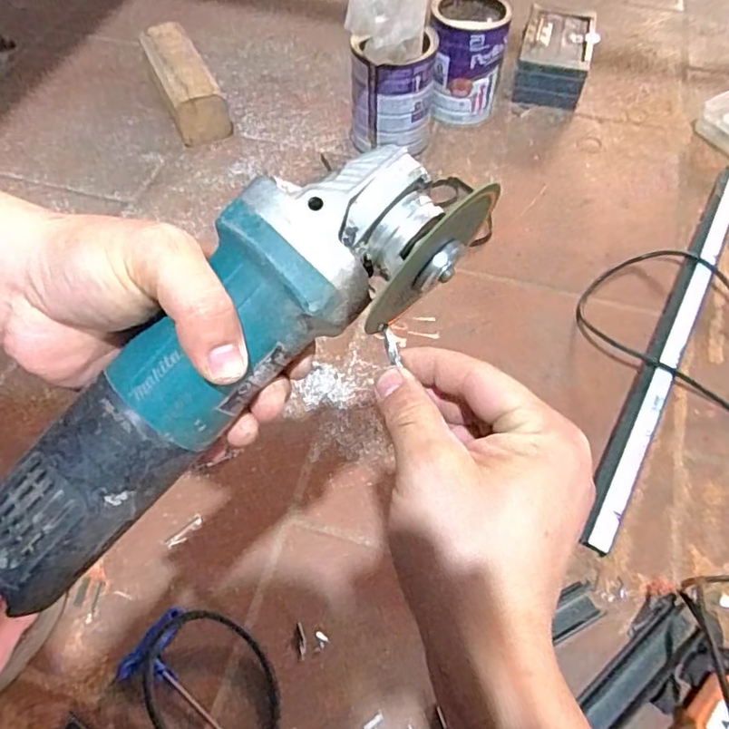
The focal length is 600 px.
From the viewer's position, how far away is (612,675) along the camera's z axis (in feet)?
1.818

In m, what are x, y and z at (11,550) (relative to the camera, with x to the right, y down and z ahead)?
(-0.151, 0.080, 0.255)

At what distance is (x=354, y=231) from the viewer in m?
0.261

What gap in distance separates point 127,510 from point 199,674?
1.198 feet

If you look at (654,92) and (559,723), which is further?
(654,92)

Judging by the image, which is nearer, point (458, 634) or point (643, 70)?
point (458, 634)

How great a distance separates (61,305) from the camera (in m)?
0.246

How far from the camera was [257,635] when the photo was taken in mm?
571

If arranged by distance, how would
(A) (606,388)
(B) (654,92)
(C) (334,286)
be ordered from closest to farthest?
(C) (334,286) → (A) (606,388) → (B) (654,92)

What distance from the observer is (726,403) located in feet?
2.342

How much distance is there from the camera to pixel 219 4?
1.193 m

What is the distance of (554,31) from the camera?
39.90 inches

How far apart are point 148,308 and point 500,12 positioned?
0.885 meters

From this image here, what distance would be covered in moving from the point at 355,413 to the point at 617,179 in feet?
1.894

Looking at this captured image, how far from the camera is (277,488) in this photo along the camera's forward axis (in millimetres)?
655

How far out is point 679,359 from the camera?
734mm

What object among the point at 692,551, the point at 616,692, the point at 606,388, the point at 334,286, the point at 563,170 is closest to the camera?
the point at 334,286

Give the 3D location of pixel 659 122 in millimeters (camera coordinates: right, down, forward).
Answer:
(500, -409, 1010)

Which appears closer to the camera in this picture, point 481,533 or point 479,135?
point 481,533

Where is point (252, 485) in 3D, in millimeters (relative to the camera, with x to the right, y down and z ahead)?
(-123, 133, 656)

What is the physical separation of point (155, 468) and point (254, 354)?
6.7cm

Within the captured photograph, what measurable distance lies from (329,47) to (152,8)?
1.248ft

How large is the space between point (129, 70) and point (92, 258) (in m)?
1.018
